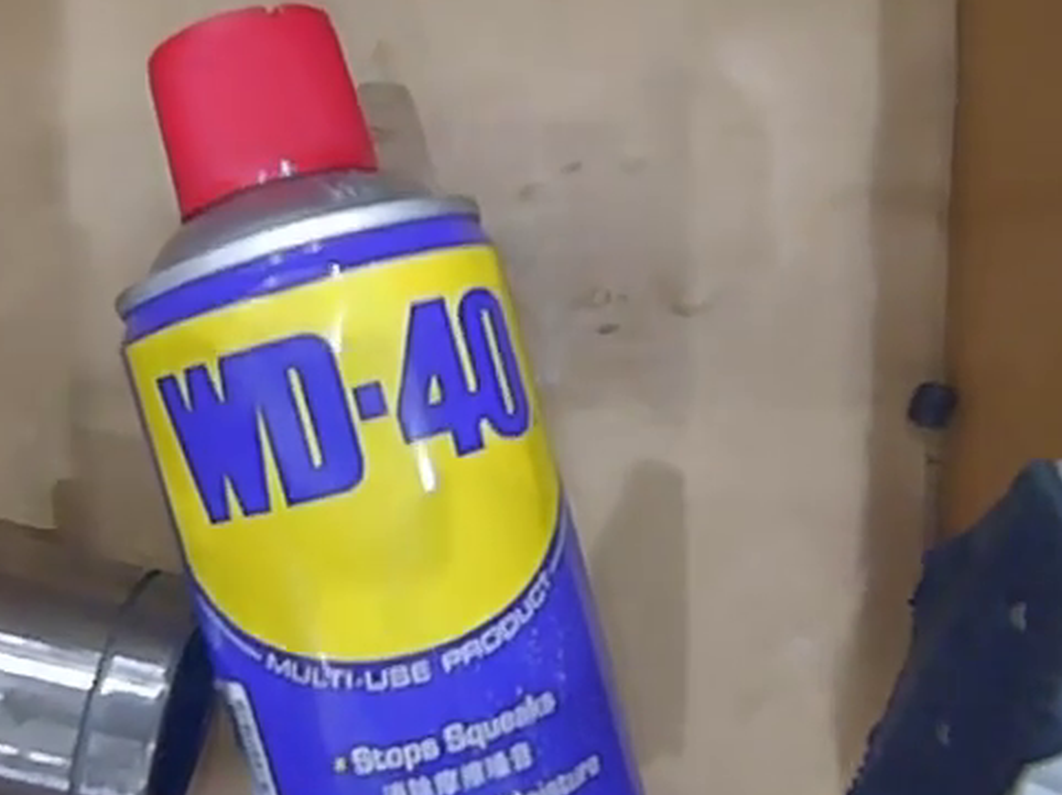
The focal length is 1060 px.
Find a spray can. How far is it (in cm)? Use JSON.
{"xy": [331, 384], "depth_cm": 14.9}
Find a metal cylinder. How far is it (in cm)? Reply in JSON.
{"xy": [76, 659], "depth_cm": 18.1}
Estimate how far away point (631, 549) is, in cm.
21.4
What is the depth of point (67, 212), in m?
0.210
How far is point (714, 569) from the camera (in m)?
0.214
